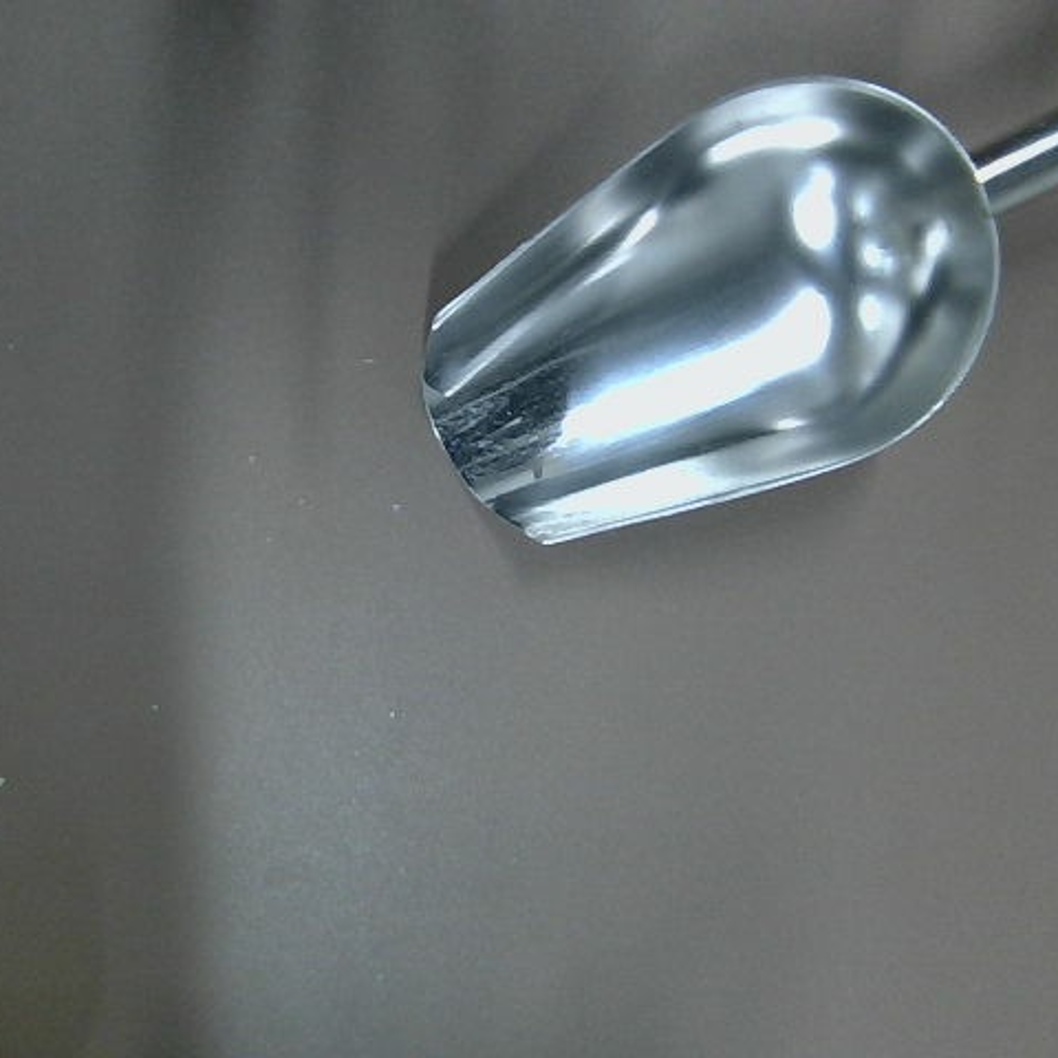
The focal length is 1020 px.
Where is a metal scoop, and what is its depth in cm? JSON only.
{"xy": [719, 309], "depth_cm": 27.5}
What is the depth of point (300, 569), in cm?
30.1
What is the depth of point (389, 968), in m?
0.33
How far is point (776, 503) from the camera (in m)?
0.31
